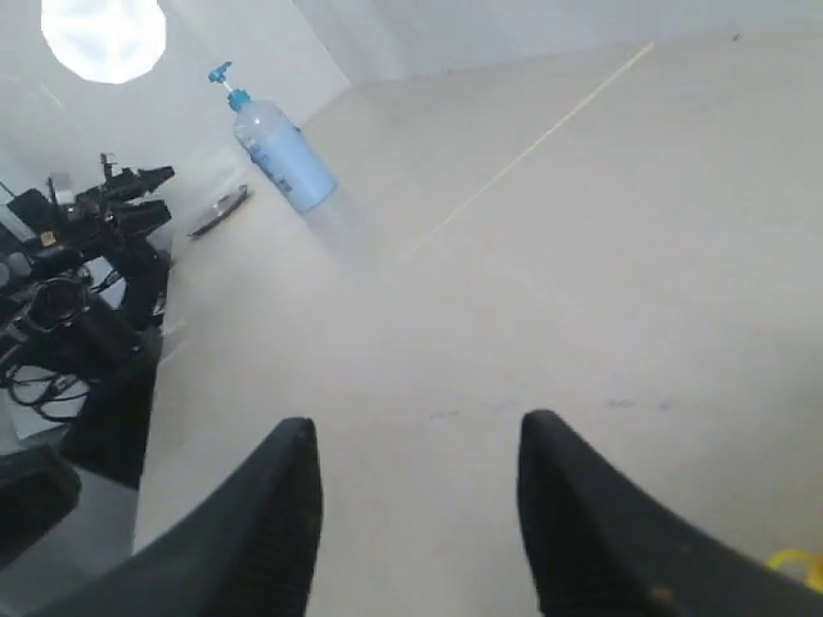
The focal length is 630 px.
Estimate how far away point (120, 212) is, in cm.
91.1
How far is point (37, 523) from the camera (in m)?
0.217
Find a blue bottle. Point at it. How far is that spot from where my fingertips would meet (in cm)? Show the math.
Where the fingertips would meet: pixel (417, 461), depth ≈ 12.0 cm
Blue bottle: pixel (284, 160), depth ≈ 105.7 cm
Forward = object depth - fingertip depth = 105.7 - 12.0 = 93.7 cm
Right of the fingertips ≈ -20.9 cm
Down from the fingertips ≈ -23.9 cm
Straight-line distance = √(forward² + right² + down²) = √(93.7² + (-20.9)² + (-23.9)²) = 98.9 cm
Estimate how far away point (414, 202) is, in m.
0.783
